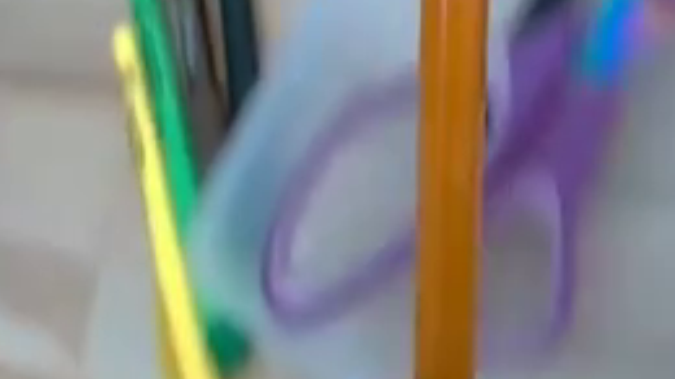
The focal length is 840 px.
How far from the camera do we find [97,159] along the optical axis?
0.282 meters

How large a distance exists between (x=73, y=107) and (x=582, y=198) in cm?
17.2

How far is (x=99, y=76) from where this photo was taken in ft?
0.942

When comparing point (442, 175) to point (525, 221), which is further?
point (525, 221)

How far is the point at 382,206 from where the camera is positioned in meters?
0.233

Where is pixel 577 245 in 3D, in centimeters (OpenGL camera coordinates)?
(6.0, -1.4, -20.7)

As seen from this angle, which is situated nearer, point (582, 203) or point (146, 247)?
point (582, 203)

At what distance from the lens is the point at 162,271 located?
25.0cm

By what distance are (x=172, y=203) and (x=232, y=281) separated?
38mm

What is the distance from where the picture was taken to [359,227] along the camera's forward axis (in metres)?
0.236

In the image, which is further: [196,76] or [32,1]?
[32,1]

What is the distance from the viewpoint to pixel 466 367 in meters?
0.095

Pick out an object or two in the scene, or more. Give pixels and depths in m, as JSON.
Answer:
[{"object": "orange pencil", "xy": [455, 118], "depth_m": 0.092}]

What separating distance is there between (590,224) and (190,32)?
137 mm

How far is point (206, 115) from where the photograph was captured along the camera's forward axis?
0.260 meters

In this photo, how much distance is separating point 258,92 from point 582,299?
0.356 ft

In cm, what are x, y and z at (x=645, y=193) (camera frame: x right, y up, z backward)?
(7.5, -0.1, -20.3)

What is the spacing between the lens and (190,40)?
0.886 feet
